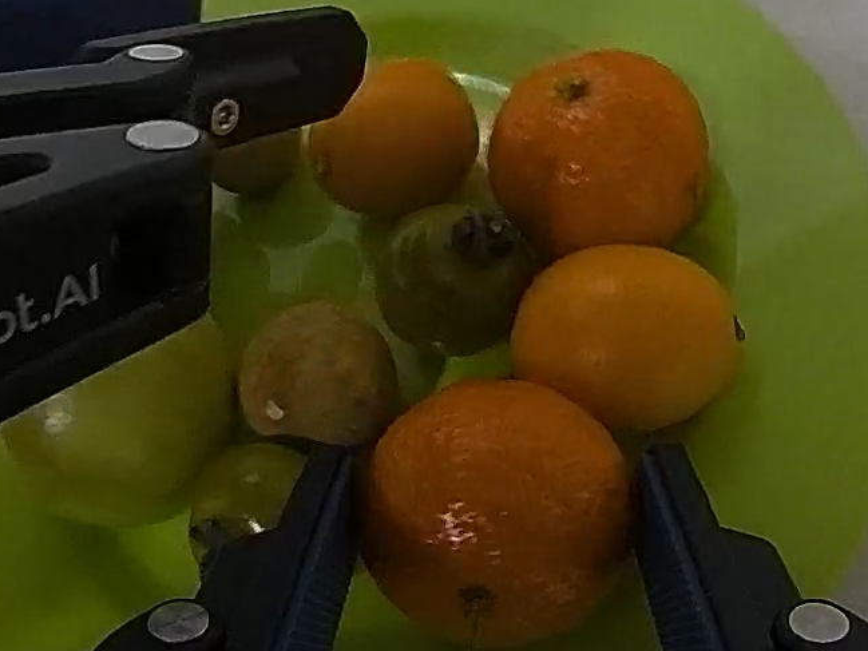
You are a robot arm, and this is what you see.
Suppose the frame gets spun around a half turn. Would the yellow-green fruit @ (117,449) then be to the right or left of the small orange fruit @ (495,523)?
Right

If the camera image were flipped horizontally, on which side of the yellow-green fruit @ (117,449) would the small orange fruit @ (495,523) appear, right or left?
Left

